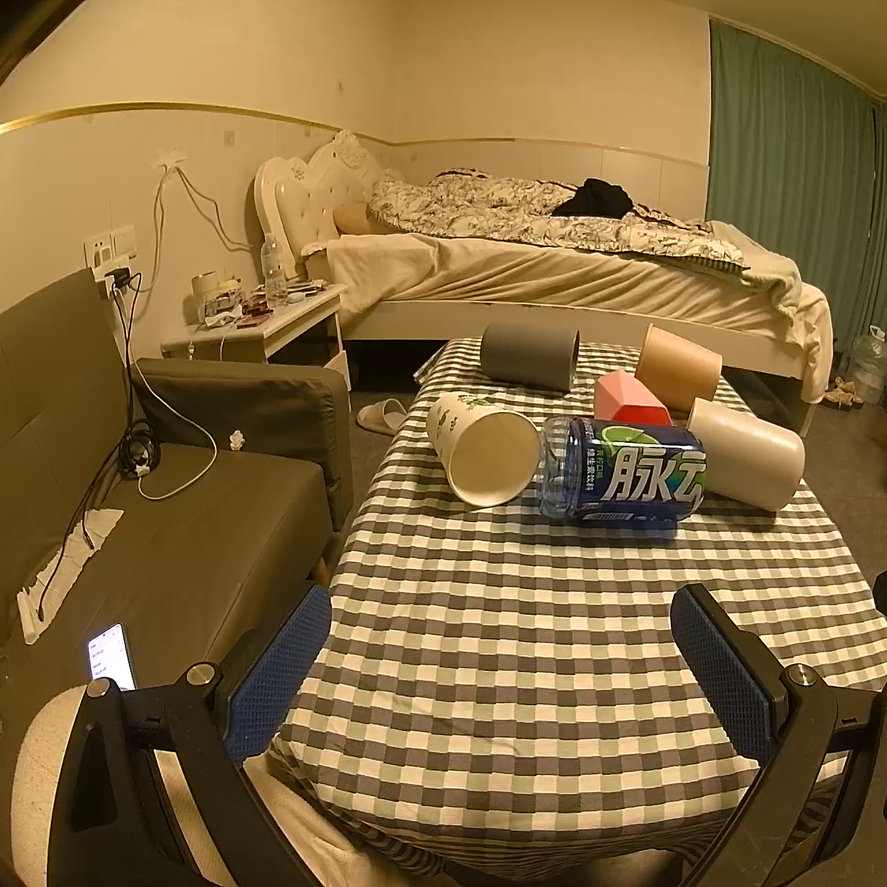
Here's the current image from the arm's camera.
If you stood where the camera is, facing the same way, which way, right or left, would you turn your head to look straight at the pink cup @ (628,400)?
(A) left
(B) right
Answer:
B
If this photo were rotated 90 degrees counterclockwise, would the white paper cup @ (482,449) be above or below the tan cup @ (679,364)?
(A) above
(B) below
Answer:
B
Reading this photo left to right like a line of text, which comes first, the tan cup @ (679,364) or the grey cup @ (529,355)?
(A) the grey cup
(B) the tan cup
Answer:
A
Would a person facing the camera need to reach to their right to get the beige cup @ (747,454)?
(A) yes
(B) no
Answer:
B
Taking x to grow rightward, would the offset dx = x_object - x_centre for the beige cup @ (747,454) be negative or positive?
(A) positive
(B) negative
Answer:
A
If a depth cutoff kept only the closer of the grey cup @ (529,355) and the beige cup @ (747,454), would the grey cup @ (529,355) be kept?
(A) yes
(B) no
Answer:
B
